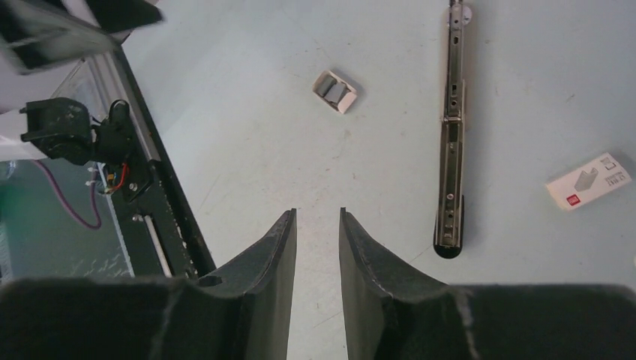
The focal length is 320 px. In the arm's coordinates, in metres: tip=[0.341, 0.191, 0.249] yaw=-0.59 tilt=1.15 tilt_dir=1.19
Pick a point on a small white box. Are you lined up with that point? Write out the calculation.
Small white box: pixel (601, 175)
Going straight down, the gripper lands at: (408, 236)
Gap right in the image ≈ 0.173 m
Gap up in the image ≈ 0.049 m
Image right, in the arm's axes = (cos(yaw), sin(yaw)) = (cos(-0.59), sin(-0.59)) = (0.831, -0.556)
Image up, in the arm's axes = (-sin(yaw), cos(yaw)) = (0.556, 0.831)
Move = gap right * image right + gap up * image up = 0.173 * (0.831, -0.556) + 0.049 * (0.556, 0.831) = (0.171, -0.055) m
Goal = tip + move = (0.341, 0.191) + (0.171, -0.055) = (0.512, 0.136) m
Length of the move = sqrt(0.171^2 + (-0.055)^2) = 0.180 m
Lined up (within 0.02 m)? 0.180 >= 0.02, so no
